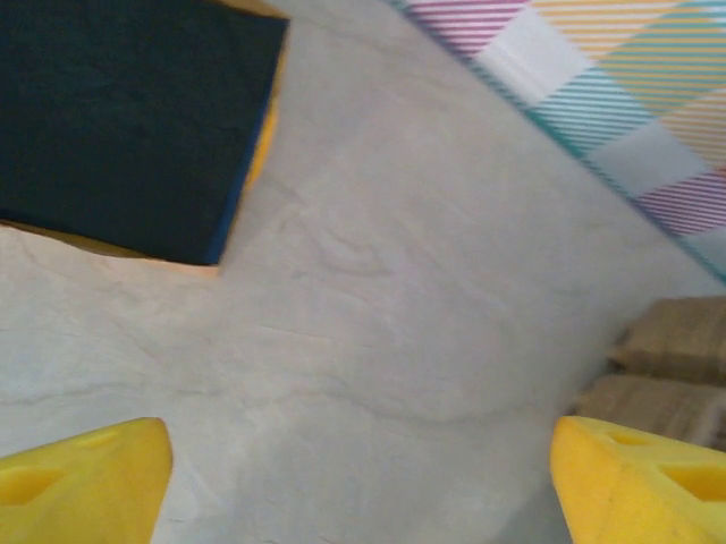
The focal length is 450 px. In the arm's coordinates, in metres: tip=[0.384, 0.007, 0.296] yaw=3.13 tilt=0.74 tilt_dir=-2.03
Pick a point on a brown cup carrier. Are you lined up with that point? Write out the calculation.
Brown cup carrier: at (686, 413)
Going straight down, the gripper lands at: (224, 385)
Error right in the image: about 0.315 m
Error up in the image: about -0.022 m
Image right, in the arm's axes = (cos(yaw), sin(yaw)) = (cos(3.13), sin(3.13)) = (-1.000, 0.012)
Image up, in the arm's axes = (-sin(yaw), cos(yaw)) = (-0.012, -1.000)
Move = error right * image right + error up * image up = 0.315 * (-1.000, 0.012) + (-0.022) * (-0.012, -1.000) = (-0.315, 0.026) m
Goal = tip + move = (0.384, 0.007) + (-0.315, 0.026) = (0.069, 0.033) m
Length of the move = sqrt((-0.315)^2 + 0.026^2) = 0.316 m
Lined up (within 0.02 m)? 0.316 >= 0.02, so no
